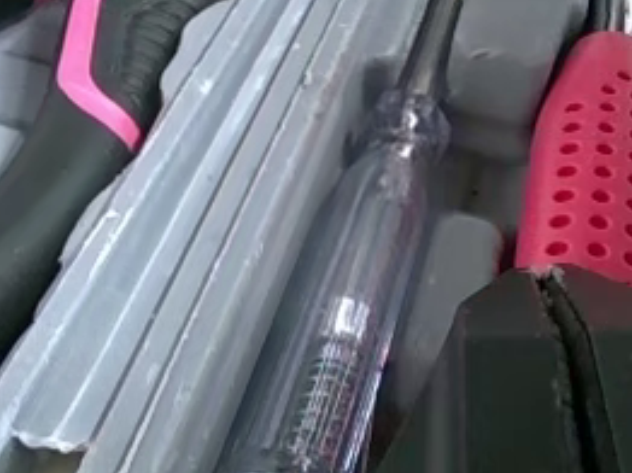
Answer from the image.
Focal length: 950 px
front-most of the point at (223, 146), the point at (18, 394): The point at (18, 394)
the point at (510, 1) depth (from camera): 15.0cm
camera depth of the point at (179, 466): 9.8cm
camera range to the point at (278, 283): 11.4cm
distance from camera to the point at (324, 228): 12.1cm
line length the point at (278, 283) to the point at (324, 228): 1.1cm
